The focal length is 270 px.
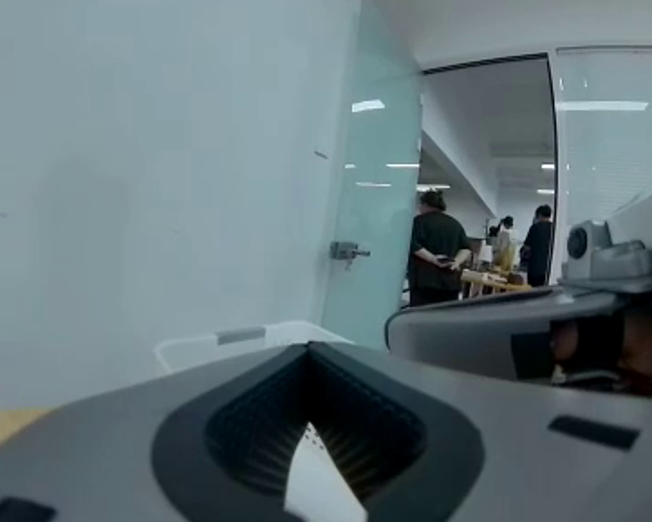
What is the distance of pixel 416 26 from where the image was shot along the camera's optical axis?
1.578m

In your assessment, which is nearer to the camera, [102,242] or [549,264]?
[102,242]

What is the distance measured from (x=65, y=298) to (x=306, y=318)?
930mm

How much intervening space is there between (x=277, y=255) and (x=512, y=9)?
2.188m

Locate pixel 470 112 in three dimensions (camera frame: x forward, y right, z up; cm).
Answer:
(253.5, 162.7, 156.2)

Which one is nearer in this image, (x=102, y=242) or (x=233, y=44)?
(x=102, y=242)

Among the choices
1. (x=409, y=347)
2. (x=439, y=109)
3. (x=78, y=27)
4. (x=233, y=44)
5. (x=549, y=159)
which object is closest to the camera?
(x=409, y=347)

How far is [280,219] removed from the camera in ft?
3.310

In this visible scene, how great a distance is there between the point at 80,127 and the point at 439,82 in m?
2.584

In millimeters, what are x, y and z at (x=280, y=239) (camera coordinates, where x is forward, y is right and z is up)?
(1031, -172, 81)

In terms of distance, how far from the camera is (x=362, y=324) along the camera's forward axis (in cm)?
148.1

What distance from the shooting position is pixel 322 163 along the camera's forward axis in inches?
44.10

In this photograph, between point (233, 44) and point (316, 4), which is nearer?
point (233, 44)

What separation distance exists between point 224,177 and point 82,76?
490 mm

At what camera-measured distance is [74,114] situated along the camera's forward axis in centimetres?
42.3

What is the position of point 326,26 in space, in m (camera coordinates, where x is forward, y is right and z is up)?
(0.945, 0.017, 1.044)

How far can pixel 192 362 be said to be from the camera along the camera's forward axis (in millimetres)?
314

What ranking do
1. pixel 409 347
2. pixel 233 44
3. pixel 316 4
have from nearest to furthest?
pixel 409 347, pixel 233 44, pixel 316 4

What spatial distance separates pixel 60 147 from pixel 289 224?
788mm

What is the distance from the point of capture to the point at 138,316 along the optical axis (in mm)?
673

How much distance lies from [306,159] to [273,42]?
1.558ft

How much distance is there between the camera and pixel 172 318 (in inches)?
29.75

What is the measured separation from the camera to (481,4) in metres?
1.271
